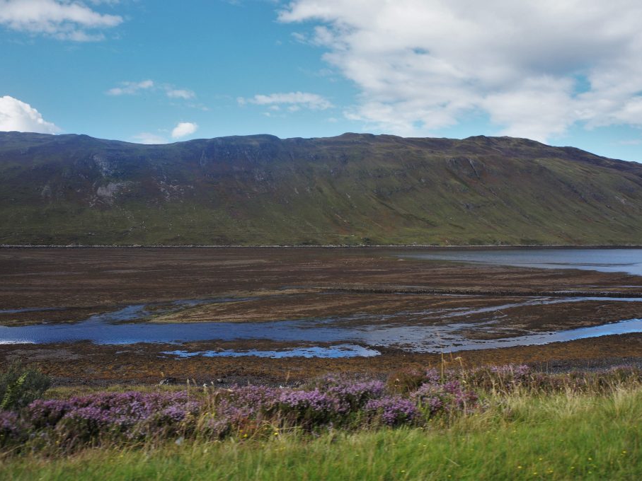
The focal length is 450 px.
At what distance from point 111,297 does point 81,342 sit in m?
17.1

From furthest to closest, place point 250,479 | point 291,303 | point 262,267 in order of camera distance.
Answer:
point 262,267, point 291,303, point 250,479

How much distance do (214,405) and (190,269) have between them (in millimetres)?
65076

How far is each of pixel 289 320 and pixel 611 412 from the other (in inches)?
1143

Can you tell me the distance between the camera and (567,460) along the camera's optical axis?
5.73 m

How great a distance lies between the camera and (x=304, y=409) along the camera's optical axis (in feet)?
32.4

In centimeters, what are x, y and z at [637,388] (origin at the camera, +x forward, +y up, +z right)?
(964, -319, 680)

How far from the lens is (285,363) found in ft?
79.0

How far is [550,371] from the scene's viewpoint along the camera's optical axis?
2214 centimetres

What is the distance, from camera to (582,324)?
115 feet

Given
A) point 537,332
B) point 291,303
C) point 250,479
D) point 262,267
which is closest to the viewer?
point 250,479

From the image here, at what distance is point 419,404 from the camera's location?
9542mm

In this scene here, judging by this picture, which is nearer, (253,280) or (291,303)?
(291,303)

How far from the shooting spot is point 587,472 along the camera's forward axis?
17.9 ft

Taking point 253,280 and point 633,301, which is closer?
point 633,301

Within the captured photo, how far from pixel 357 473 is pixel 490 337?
27613mm

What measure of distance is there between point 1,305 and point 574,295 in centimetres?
5641

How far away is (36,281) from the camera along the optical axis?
55.4 m

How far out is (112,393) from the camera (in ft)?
36.1

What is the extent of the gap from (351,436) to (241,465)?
2.25m

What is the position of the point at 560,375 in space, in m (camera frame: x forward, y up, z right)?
(15.74, -4.72, 8.37)

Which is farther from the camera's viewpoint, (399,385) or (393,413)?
(399,385)

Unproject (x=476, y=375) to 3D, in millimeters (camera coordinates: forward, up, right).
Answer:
(14355, -4319, 4957)
